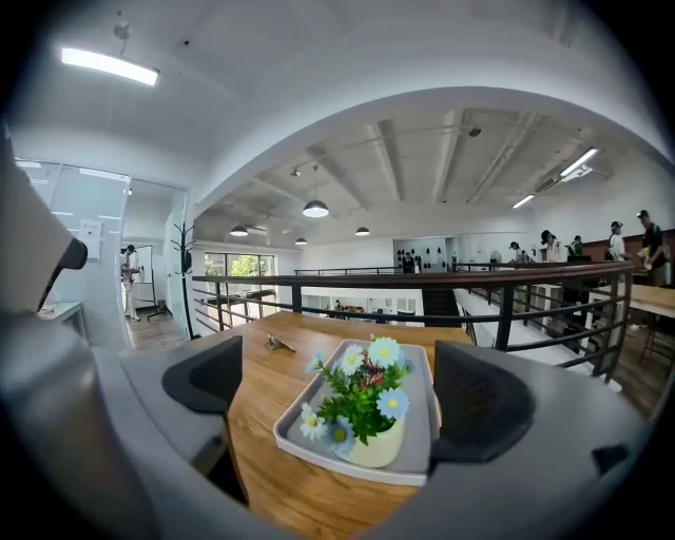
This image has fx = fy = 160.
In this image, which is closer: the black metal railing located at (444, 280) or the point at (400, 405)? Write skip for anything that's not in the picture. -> the point at (400, 405)
